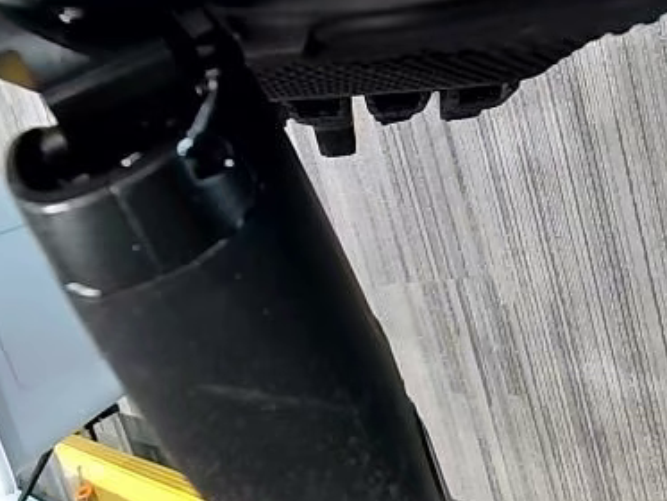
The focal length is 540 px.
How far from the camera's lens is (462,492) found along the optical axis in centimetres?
84.3

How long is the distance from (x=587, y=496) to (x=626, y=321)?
25.9cm

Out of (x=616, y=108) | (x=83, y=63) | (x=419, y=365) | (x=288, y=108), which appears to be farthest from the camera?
(x=419, y=365)

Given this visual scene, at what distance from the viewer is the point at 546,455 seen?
0.729 meters

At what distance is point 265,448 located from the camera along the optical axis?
2.75 inches

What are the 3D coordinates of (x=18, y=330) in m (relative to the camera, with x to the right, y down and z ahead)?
(-0.482, 0.120, 0.828)

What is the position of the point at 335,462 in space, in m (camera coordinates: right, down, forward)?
(0.000, 0.028, 0.072)

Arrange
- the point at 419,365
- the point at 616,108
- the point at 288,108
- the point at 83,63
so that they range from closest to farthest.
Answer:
the point at 83,63 → the point at 288,108 → the point at 616,108 → the point at 419,365

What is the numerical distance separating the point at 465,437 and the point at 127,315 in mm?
818

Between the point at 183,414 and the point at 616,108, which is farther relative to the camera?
the point at 616,108

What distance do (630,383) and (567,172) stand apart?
25.7cm

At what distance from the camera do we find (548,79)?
57.1cm

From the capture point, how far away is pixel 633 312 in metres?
0.601

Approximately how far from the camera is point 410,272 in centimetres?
76.7

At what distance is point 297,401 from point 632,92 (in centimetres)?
57.7

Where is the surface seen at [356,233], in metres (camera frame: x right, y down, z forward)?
(0.035, -0.027, 0.803)

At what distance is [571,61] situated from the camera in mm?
550

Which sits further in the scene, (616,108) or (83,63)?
(616,108)

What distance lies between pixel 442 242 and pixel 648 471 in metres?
0.360

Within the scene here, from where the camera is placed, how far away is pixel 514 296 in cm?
68.2

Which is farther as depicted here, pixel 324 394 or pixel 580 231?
pixel 580 231

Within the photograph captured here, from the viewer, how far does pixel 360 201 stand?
0.779m

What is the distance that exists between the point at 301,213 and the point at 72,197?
0.085 ft
